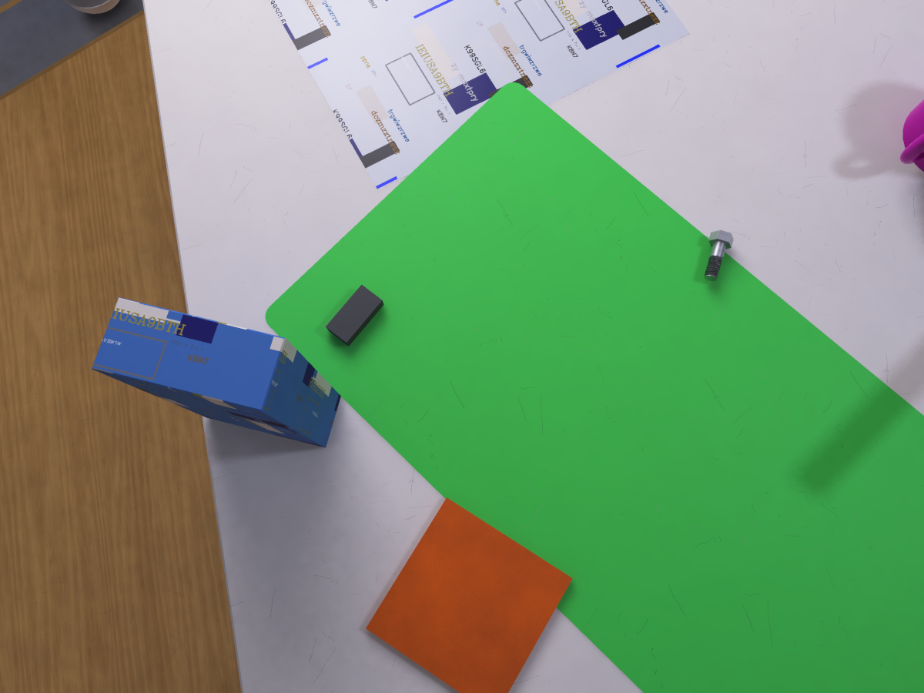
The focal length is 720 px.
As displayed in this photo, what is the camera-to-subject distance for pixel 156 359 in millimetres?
368

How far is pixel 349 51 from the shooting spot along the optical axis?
23.96 inches

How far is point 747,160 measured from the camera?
58.3 centimetres

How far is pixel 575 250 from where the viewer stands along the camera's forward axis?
56.4 centimetres

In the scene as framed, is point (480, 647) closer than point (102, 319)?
Yes

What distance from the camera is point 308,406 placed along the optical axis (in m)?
0.449

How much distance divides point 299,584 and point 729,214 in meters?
0.428

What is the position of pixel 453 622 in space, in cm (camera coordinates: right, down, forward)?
(-0.6, 18.8, 49.3)

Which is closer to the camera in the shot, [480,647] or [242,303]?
[480,647]

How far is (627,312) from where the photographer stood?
55.2 centimetres

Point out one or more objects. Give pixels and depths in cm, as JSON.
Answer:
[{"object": "block", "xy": [355, 315], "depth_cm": 54.0}, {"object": "tile", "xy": [469, 603], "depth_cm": 49.6}]

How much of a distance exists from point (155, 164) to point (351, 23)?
96.4cm

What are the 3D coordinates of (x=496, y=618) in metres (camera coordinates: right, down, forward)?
(0.023, 0.186, 0.493)

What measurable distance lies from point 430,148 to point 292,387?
0.267 m

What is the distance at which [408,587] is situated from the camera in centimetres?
49.9

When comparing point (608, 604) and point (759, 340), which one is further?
point (759, 340)

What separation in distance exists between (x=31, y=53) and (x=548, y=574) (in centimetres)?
155.3

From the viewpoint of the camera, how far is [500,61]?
0.606 metres
